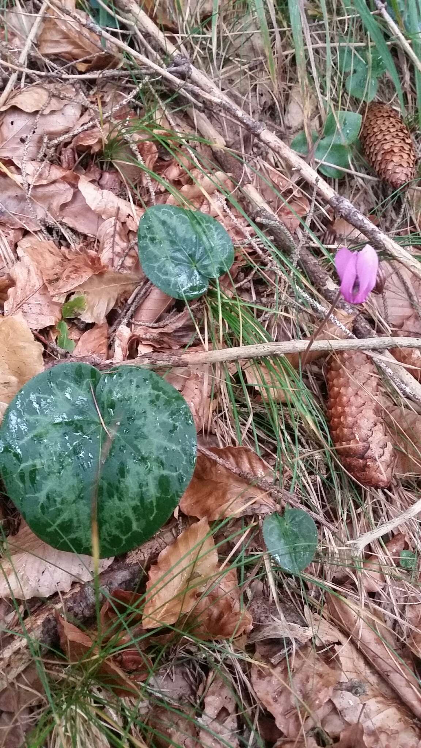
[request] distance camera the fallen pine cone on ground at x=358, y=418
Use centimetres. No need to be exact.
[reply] approx. 44 cm
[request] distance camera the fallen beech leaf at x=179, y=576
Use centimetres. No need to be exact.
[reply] approx. 39 cm
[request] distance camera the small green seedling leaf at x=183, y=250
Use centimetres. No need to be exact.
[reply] approx. 45 cm
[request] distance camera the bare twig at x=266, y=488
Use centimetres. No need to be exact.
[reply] approx. 42 cm
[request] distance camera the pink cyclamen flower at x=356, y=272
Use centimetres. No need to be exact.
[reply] approx. 36 cm
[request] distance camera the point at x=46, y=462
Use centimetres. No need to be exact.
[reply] approx. 37 cm
